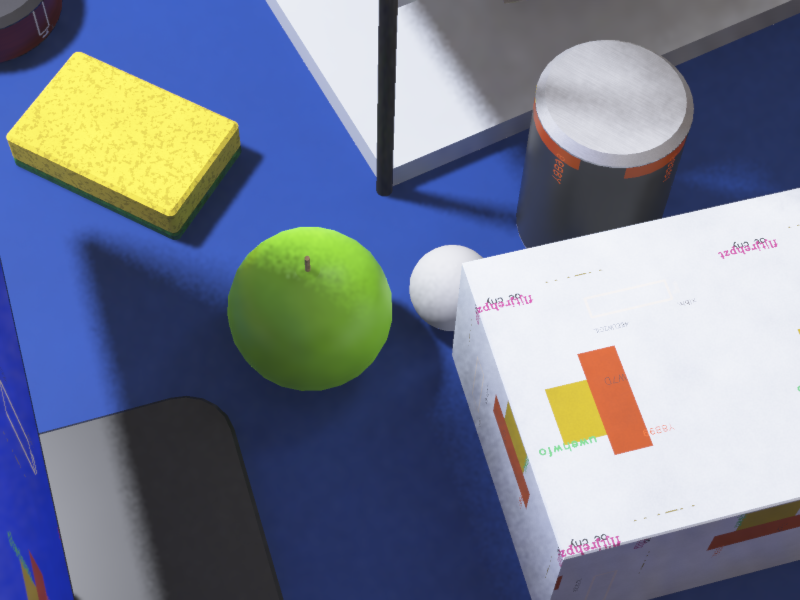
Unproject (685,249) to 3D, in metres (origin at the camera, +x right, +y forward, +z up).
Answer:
(0.129, 0.681, 0.023)

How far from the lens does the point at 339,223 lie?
79.0 centimetres

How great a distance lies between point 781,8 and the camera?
85.4 cm

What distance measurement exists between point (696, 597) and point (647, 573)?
5.1cm

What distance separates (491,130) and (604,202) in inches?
4.64

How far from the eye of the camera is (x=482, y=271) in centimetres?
67.3

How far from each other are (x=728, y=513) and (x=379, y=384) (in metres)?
0.198

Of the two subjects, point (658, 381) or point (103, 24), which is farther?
point (103, 24)

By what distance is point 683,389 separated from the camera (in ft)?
2.117

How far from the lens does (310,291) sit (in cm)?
68.6

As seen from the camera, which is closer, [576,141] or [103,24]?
[576,141]

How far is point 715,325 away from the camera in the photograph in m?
0.661

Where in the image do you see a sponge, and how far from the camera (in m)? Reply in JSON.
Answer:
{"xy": [125, 144], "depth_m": 0.781}

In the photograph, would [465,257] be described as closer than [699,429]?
No

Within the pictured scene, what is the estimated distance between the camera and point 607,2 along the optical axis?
0.849 metres

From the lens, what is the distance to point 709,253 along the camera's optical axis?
2.231 ft

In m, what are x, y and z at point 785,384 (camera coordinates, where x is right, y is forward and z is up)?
(0.166, 0.647, -0.036)
